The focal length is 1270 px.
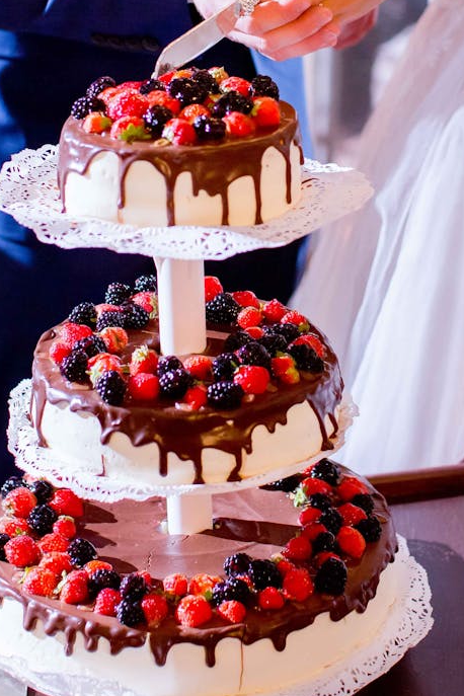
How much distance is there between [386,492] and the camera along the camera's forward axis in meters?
1.71

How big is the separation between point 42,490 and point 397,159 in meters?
0.87

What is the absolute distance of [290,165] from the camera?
1268 mm

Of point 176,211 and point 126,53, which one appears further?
point 126,53

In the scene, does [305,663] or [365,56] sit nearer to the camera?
[305,663]

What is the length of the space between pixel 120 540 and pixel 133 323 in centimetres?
24

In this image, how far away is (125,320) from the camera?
55.6 inches

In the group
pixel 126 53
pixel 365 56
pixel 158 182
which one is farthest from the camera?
pixel 365 56

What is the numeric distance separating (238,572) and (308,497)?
0.16 metres

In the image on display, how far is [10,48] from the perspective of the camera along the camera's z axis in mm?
1846

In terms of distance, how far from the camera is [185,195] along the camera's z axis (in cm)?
119

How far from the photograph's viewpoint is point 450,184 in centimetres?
192

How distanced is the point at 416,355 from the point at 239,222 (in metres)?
0.75

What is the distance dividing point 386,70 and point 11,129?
1022 mm

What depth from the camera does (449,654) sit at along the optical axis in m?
1.44

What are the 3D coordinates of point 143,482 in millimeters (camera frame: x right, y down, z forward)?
(-88, 133, 1267)

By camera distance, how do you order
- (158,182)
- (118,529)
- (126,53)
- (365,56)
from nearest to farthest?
1. (158,182)
2. (118,529)
3. (126,53)
4. (365,56)

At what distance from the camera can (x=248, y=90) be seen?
1.30 meters

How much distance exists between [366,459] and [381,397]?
11cm

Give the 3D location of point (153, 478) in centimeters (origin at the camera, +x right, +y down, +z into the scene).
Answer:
(-8, 13, 127)

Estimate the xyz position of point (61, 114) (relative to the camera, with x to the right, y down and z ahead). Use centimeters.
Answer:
(-25, -35, 188)

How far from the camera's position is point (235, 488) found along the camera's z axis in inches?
49.7

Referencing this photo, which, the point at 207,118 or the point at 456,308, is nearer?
the point at 207,118
